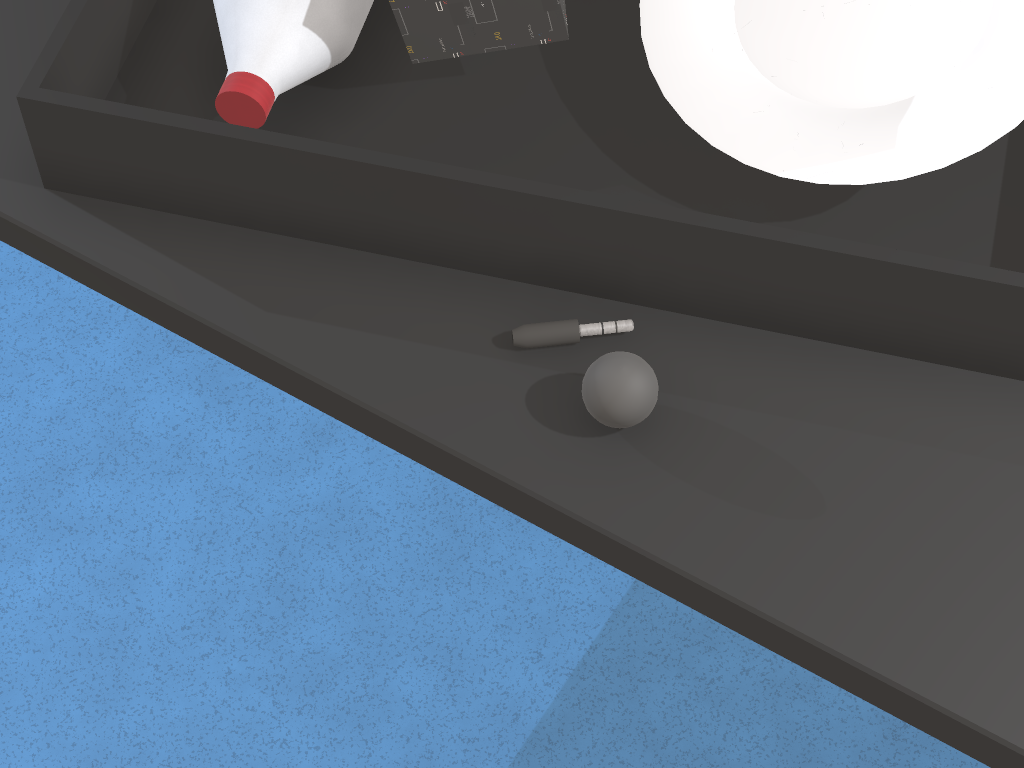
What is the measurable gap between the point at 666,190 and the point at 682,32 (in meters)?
0.090

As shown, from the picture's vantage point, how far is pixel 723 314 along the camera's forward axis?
103.7cm

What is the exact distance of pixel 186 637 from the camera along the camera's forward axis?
1.654 metres

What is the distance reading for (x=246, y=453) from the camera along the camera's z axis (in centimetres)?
176.6

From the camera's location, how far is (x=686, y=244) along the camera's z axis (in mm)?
999

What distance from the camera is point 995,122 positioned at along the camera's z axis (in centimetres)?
102.0

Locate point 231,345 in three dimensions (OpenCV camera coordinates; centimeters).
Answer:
(-15.4, -2.1, 104.6)

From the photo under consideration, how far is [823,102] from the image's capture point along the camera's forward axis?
106.0 cm

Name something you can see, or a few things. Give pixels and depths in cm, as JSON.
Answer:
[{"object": "ball", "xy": [620, 389], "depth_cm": 97.2}]

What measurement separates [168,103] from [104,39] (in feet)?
0.171

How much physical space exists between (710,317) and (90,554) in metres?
0.841

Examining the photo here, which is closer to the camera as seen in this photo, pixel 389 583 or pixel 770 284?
pixel 770 284

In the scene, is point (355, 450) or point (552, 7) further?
point (355, 450)

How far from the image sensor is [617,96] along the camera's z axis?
1.138 metres

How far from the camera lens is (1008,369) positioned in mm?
1014

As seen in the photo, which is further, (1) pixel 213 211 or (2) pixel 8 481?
(2) pixel 8 481

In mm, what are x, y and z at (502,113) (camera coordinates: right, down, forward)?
(-6, -160, 1131)

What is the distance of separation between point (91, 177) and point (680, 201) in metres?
0.335
